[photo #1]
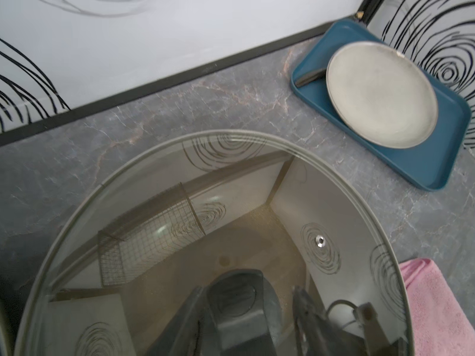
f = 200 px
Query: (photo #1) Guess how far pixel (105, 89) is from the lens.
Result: Around 32.8cm
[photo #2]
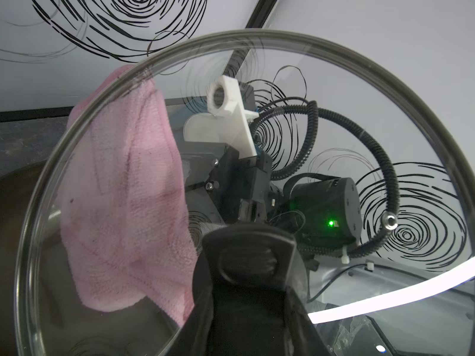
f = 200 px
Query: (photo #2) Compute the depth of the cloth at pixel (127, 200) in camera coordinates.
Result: Around 15.0cm
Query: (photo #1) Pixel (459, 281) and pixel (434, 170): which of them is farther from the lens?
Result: Pixel (434, 170)
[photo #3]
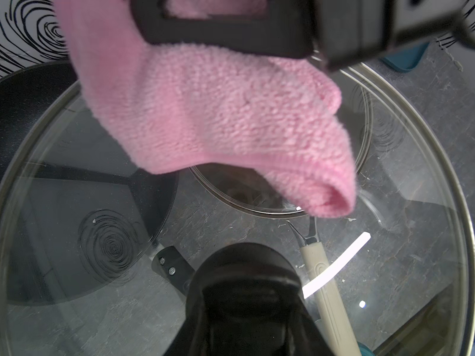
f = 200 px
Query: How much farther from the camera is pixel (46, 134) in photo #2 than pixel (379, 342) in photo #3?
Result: 8.6cm
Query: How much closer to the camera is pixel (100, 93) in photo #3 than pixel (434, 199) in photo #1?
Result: 21.9cm
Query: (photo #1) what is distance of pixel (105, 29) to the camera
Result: Around 26.6cm
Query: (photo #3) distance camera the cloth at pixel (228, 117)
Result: Around 7.9cm
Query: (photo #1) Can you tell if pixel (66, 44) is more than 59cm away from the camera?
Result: No
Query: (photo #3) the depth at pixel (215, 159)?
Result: Around 9.3cm
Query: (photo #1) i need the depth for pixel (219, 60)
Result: Around 36.6cm
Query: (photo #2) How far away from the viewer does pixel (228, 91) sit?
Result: Around 20.1cm
